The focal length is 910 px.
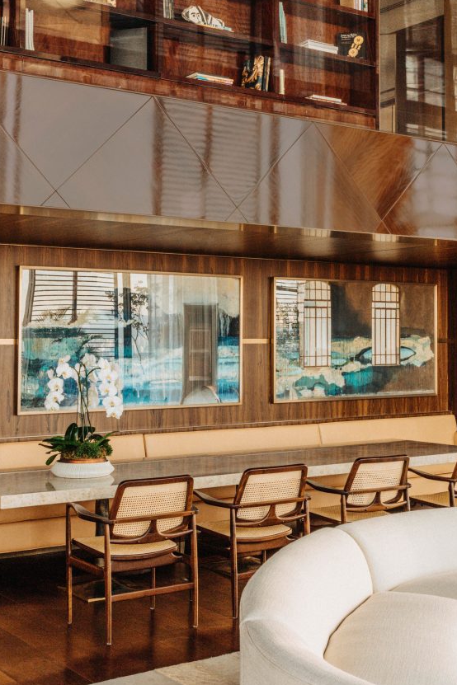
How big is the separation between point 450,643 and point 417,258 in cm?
508

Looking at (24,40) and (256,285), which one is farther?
(256,285)

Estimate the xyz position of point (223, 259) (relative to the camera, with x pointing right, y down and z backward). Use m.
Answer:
(-0.05, -0.70, -7.69)

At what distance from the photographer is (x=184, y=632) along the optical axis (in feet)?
16.6

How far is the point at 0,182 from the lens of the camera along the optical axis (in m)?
4.49

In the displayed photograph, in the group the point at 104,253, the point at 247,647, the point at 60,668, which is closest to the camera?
the point at 247,647

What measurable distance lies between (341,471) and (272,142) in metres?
2.32

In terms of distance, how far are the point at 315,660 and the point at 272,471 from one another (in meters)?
3.14

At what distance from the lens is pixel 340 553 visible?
3792 mm

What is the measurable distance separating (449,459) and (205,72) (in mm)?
3467

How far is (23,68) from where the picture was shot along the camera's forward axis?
4730 mm

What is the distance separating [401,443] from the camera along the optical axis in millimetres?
7890

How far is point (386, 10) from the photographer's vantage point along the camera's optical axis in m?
6.07

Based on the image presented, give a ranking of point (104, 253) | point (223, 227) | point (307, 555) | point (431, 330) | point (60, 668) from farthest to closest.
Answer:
1. point (431, 330)
2. point (104, 253)
3. point (223, 227)
4. point (60, 668)
5. point (307, 555)

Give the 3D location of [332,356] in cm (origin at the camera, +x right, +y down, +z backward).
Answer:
(95, 13, -841)

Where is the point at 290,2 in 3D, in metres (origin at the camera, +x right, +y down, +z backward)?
(0.40, -2.17, -5.68)

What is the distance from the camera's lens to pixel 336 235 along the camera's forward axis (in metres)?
6.05

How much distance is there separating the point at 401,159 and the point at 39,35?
2.59 m

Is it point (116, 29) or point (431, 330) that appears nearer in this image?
point (116, 29)

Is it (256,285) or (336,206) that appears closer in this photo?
(336,206)

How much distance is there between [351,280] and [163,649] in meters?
4.61

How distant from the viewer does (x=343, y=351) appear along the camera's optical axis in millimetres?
8499

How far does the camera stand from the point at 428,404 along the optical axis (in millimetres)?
9215
